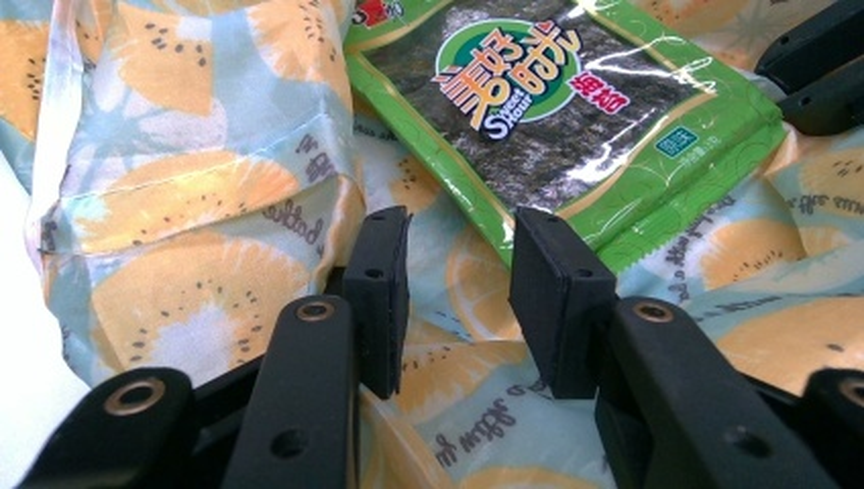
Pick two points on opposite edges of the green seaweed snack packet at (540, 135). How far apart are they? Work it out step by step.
Physical size ≈ 12.7 cm
Edge pixels: (398, 135), (783, 135)
Size in the image = 783 - 398 = 385 px
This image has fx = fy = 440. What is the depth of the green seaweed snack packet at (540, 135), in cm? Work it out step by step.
Distance = focal length * physical size / size in the image = 440 * 12.7 / 385 = 14.5 cm
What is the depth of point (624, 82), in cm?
14.9
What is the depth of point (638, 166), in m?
0.134
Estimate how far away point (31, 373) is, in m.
0.134
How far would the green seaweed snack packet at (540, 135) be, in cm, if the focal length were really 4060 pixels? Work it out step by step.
Distance = focal length * physical size / size in the image = 4060 * 12.7 / 385 = 133.9 cm
